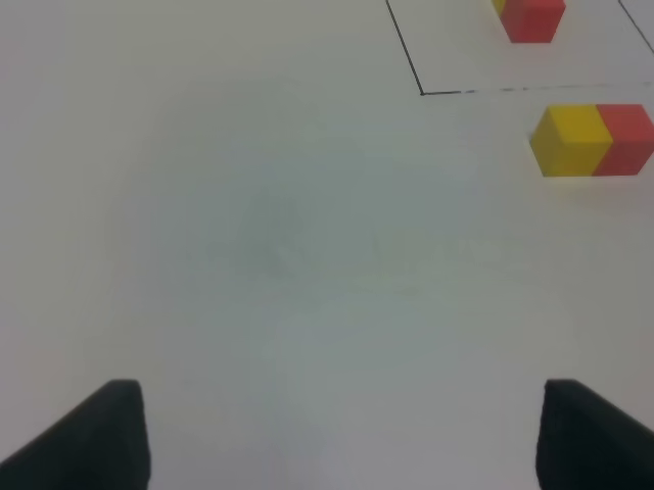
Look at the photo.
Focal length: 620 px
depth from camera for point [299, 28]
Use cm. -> Close to 58.5 cm.
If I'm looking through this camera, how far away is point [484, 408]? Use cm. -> The depth is 36.5 cm.
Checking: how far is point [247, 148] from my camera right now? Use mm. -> I'd say 483 mm.
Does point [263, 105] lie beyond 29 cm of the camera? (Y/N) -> Y
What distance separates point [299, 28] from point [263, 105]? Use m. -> Roughly 0.117 m in a straight line.
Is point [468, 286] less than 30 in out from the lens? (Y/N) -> Y
